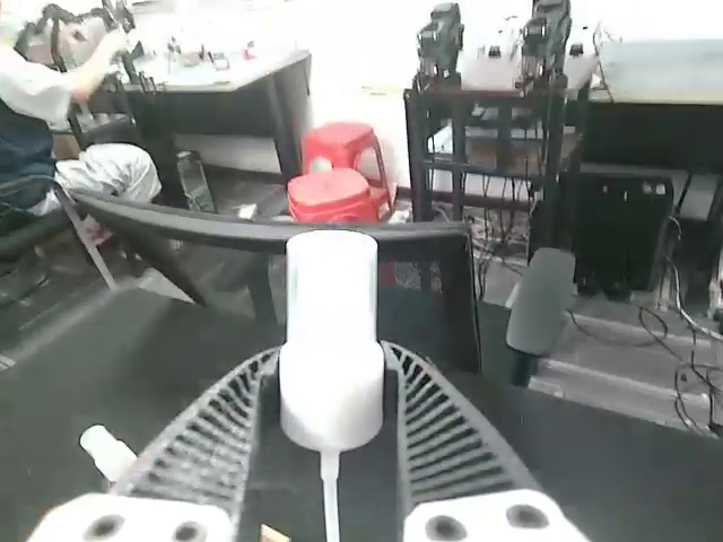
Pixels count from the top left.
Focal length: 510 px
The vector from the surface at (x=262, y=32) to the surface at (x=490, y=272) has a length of four feet.
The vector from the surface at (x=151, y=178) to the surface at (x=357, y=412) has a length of seven feet.
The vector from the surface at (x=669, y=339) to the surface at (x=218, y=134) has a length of six feet.
